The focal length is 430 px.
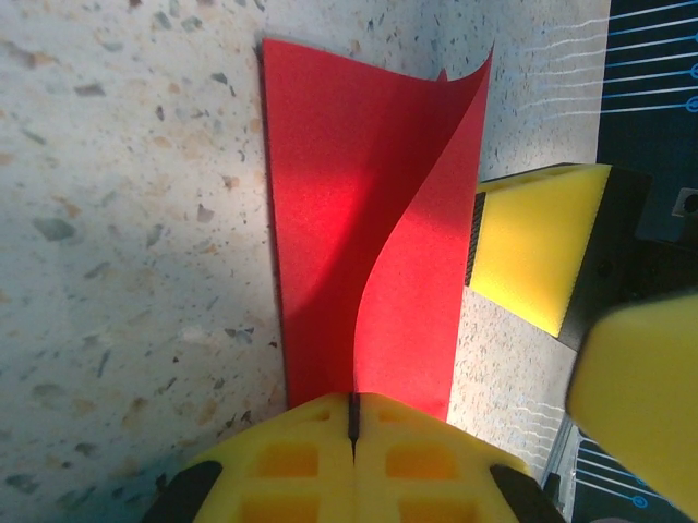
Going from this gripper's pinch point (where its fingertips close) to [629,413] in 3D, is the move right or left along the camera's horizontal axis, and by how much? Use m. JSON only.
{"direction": "right", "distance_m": 0.030}

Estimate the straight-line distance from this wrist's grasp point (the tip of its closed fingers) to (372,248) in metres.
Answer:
0.038

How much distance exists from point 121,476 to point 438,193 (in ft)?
0.296

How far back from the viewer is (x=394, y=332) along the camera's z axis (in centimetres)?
10.7

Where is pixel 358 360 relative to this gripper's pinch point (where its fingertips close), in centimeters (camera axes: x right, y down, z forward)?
(0.1, -1.1, 0.6)

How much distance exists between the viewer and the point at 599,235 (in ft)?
0.438

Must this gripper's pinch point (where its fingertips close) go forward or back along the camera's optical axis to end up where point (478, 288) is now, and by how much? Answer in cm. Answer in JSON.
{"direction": "forward", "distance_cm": 4.1}

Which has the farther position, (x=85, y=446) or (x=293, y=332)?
(x=293, y=332)

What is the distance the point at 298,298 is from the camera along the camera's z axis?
0.085m

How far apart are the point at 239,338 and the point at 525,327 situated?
0.235 metres

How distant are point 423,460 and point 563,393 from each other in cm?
46.3

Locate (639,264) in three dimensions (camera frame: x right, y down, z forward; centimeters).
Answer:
(9.5, 0.1, 13.8)

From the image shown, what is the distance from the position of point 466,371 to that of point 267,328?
125mm

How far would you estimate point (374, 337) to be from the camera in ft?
0.336

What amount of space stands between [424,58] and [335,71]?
49 mm

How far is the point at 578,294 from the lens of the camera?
0.454 ft

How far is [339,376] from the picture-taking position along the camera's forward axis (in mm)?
95

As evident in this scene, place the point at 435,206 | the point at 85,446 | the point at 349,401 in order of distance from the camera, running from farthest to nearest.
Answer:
the point at 435,206
the point at 349,401
the point at 85,446

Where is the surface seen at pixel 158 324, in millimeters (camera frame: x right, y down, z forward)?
(-28, 9, 63)

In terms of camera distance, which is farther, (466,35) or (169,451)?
(466,35)

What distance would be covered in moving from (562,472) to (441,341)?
50.5 cm

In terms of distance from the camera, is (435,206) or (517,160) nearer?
(435,206)

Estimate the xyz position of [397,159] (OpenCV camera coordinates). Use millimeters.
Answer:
(12, -25, 103)

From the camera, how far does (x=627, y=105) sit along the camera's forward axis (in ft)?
1.739

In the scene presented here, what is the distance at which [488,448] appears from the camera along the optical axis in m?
0.067

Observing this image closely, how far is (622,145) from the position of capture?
0.540 meters

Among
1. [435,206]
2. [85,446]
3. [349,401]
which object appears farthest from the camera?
[435,206]
